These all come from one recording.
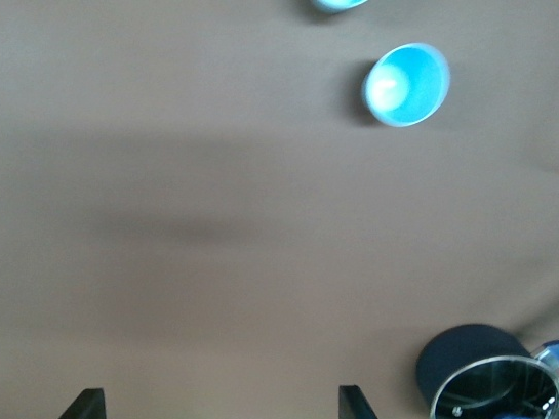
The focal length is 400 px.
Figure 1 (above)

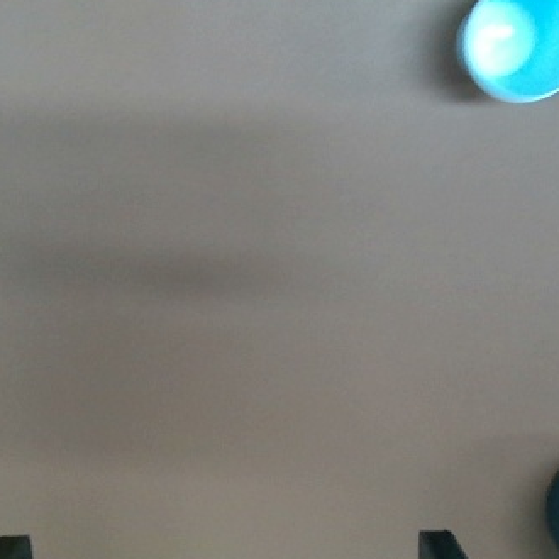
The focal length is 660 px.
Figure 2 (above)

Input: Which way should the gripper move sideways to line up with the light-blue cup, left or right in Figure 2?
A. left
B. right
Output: B
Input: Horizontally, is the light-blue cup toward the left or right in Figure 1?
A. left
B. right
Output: B
